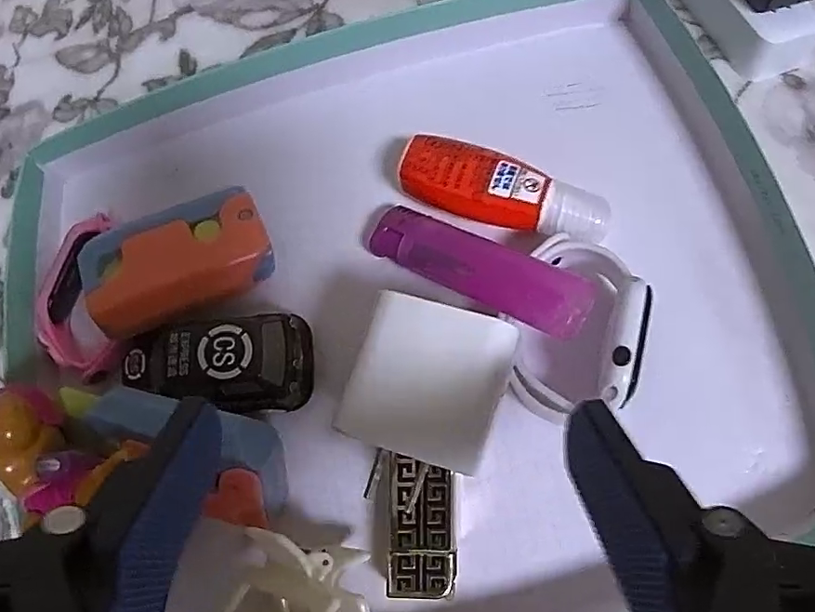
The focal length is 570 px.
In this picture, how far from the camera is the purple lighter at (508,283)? about 17 cm
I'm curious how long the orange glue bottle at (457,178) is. about 8 cm
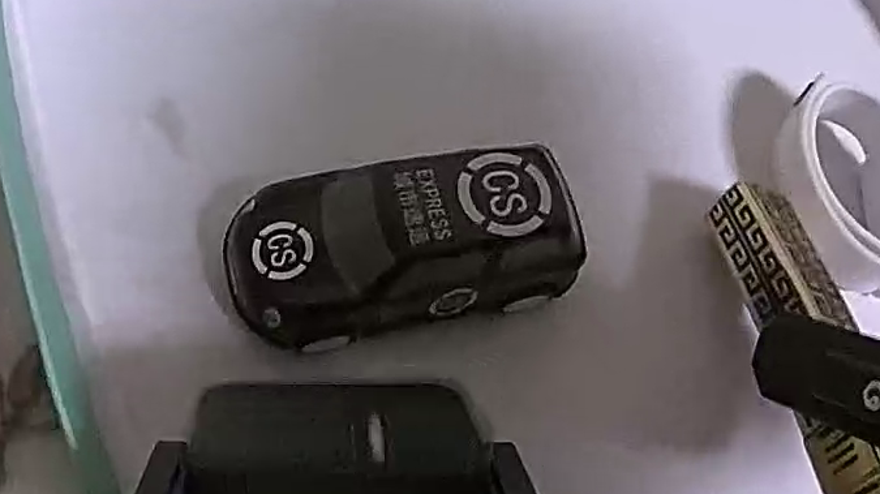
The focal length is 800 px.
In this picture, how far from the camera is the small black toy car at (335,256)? about 15 cm
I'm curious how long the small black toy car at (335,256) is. about 7 cm
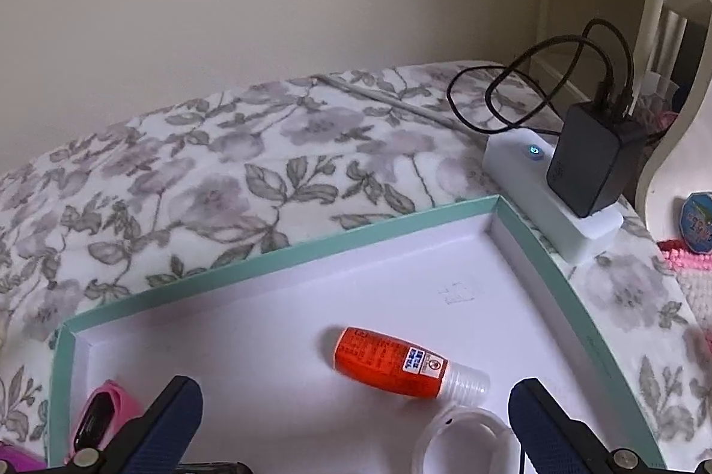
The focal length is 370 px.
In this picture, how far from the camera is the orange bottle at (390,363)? about 17 cm
